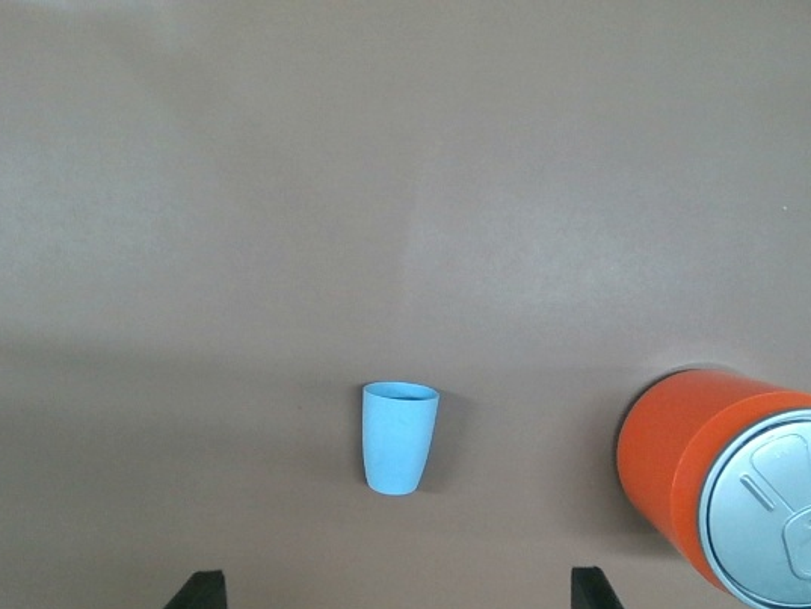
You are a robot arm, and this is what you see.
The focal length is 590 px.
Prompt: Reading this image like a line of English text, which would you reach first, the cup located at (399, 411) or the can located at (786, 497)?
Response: the cup

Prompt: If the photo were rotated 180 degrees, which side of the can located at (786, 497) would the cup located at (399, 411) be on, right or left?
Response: right

